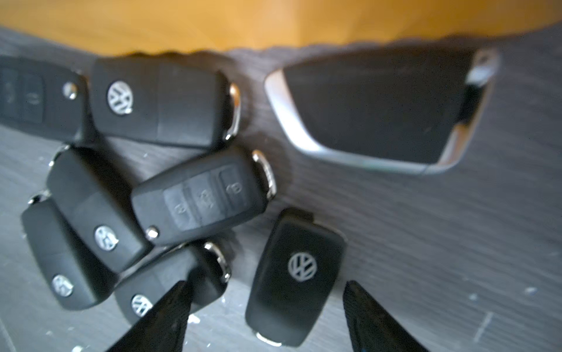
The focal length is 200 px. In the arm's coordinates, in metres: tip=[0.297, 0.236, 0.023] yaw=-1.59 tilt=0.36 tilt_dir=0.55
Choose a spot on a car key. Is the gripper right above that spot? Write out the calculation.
Car key: at (207, 194)
Where the gripper would land: (274, 289)
Offset right in the image ≈ -0.028 m
Offset up in the image ≈ 0.044 m
Image right, in the arm's axes = (cos(yaw), sin(yaw)) = (cos(-1.59), sin(-1.59)) = (-0.019, -1.000)
Image up, in the arm's axes = (-sin(yaw), cos(yaw)) = (1.000, -0.019)
Move = offset right × image right + offset up × image up = -0.028 × (-0.019, -1.000) + 0.044 × (1.000, -0.019) = (0.045, 0.027) m
New position = tip + move = (0.297, 0.236) + (0.045, 0.027) = (0.342, 0.263) m
Distance to move = √(0.045² + 0.027²) = 0.052 m
Lined up (within 0.02 m)? 0.052 ≥ 0.02, so no
